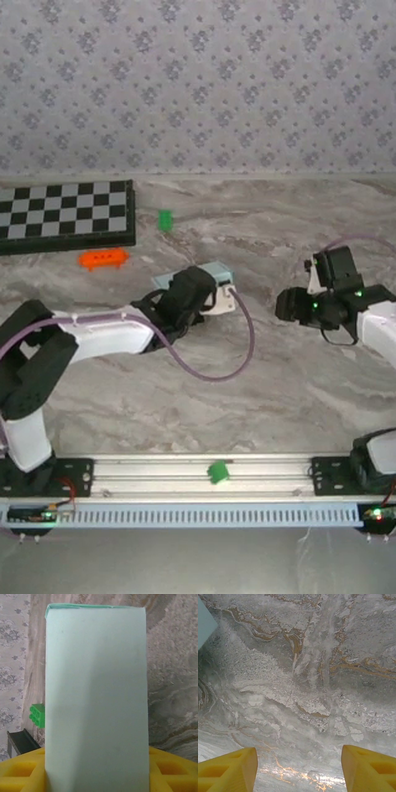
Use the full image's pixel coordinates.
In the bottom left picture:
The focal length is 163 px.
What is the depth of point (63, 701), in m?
0.063
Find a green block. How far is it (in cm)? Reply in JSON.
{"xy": [37, 715], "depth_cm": 30.0}
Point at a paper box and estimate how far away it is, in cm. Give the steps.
Position in the image: (95, 701)
Edges: (45, 697), (147, 697)
Size in pixels = 147 - 45 = 102 px
True size ≈ 4.0 cm
Distance from the camera = focal length × true size / size in pixels = 163 × 4.0 / 102 = 6.4 cm
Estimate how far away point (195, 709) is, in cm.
11.9
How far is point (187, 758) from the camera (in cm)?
12.3
